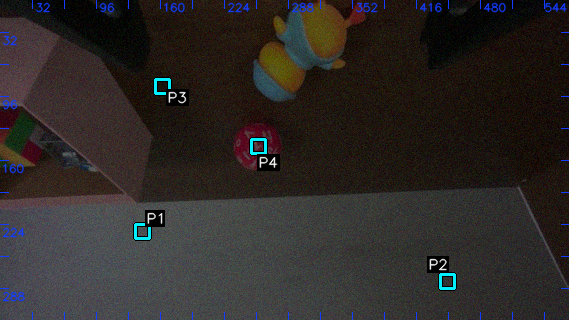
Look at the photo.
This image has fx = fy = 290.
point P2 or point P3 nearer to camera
Point P3.
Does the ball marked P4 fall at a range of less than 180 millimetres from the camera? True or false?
False.
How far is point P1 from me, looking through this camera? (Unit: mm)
600 millimetres.
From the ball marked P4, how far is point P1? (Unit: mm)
388 millimetres.
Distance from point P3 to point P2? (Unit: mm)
611 millimetres.
